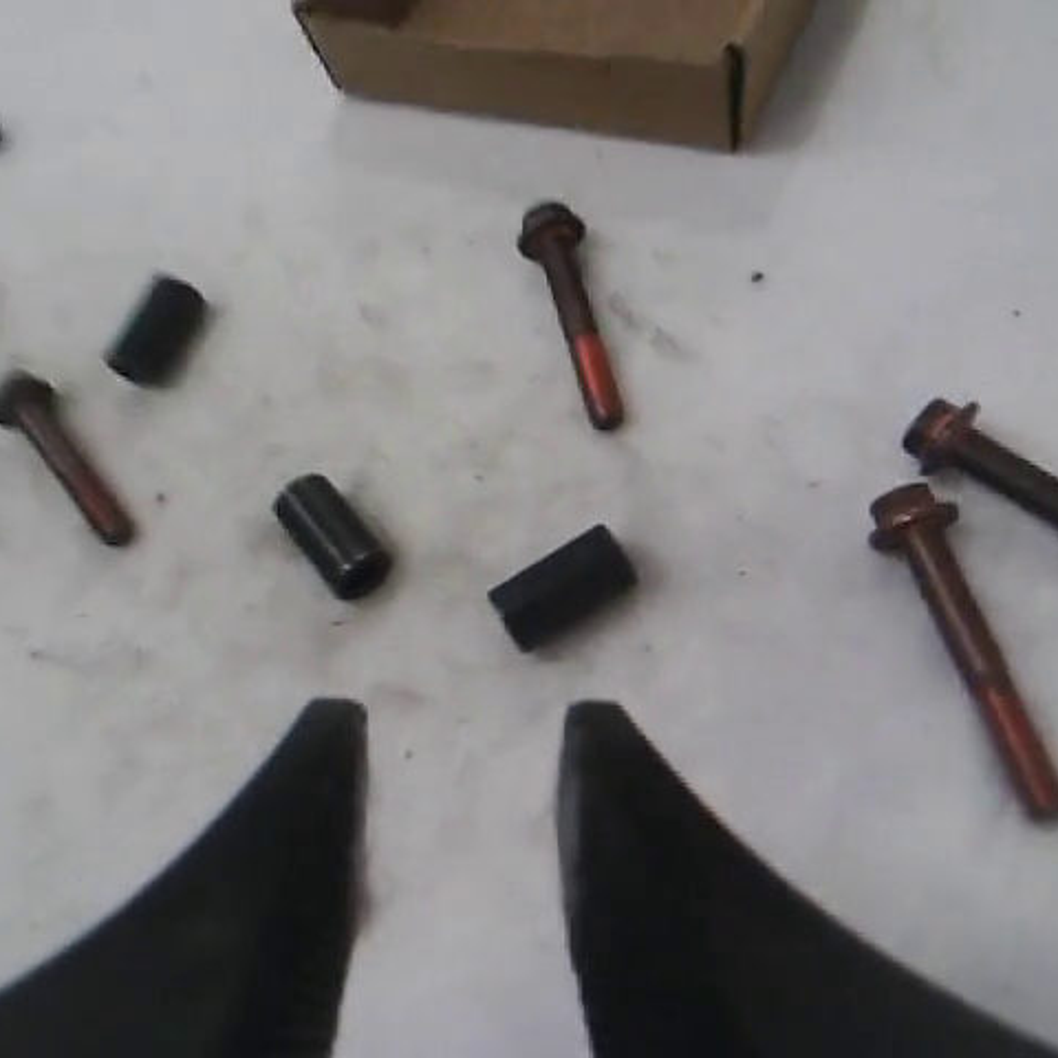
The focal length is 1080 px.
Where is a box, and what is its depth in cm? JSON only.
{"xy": [673, 71], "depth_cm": 30.6}
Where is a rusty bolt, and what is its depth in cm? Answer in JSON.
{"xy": [20, 402], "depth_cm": 34.2}
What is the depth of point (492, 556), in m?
0.287
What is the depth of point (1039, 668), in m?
0.239
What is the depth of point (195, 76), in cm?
41.6
